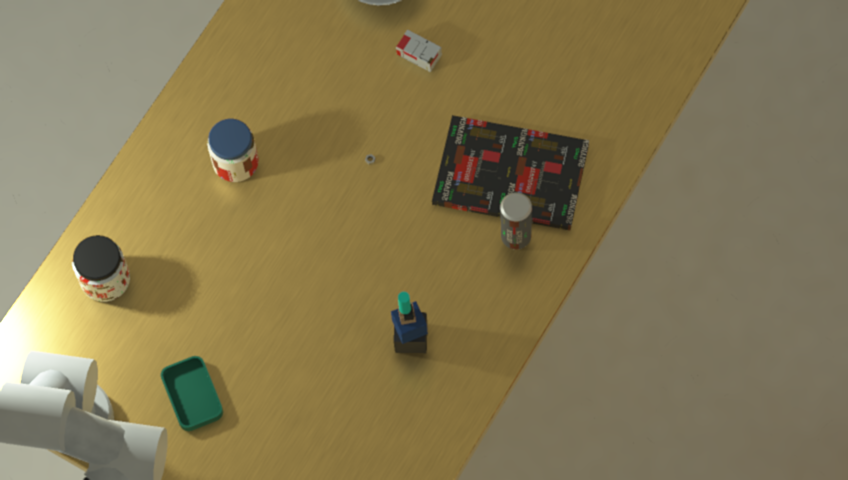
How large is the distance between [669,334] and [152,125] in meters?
1.279

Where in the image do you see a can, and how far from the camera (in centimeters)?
[516,220], 430.9 centimeters

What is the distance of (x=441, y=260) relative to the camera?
4.427m

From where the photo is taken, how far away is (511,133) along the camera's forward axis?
14.755 feet

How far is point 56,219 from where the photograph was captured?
539.8 centimetres

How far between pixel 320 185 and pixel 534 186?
0.378 meters

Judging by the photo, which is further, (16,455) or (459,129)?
(16,455)

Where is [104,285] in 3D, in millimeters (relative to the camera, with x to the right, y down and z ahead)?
(-546, 78, 4349)

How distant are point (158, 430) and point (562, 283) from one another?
2.526 ft

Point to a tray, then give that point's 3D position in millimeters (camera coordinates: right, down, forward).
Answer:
[191,393], at (-397, 262, 4346)

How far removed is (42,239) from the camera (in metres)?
5.382

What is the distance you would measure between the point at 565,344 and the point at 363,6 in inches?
38.58

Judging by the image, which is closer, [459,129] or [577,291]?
[459,129]

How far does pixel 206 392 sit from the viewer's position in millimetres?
4345

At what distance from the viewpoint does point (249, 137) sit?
441.6 centimetres

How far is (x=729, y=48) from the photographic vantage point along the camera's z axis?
5.497 m

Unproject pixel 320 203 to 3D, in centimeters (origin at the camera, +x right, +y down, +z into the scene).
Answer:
(-18.2, -6.4, 447.7)

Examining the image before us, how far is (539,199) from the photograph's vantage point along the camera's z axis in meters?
4.447
